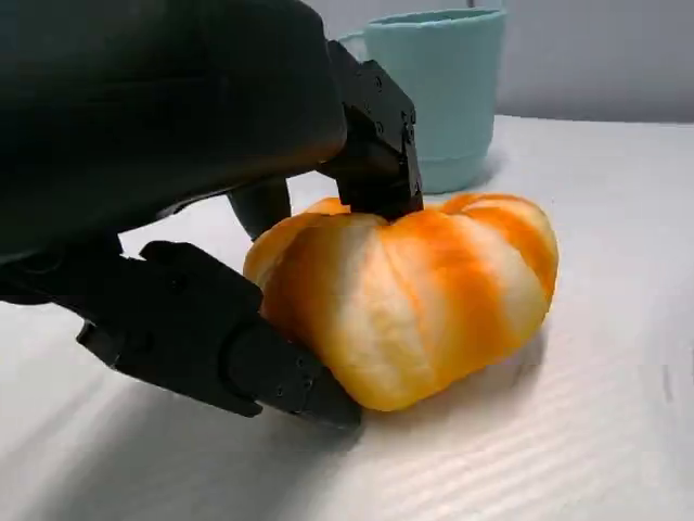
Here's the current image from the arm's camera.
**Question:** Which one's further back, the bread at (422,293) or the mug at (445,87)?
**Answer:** mug

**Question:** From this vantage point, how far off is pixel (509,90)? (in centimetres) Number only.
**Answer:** 38.7

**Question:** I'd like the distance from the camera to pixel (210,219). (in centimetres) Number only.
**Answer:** 28.8

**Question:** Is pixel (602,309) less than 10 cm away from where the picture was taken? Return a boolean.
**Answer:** False

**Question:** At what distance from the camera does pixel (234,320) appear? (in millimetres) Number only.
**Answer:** 92

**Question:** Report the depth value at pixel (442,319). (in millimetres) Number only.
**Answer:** 114

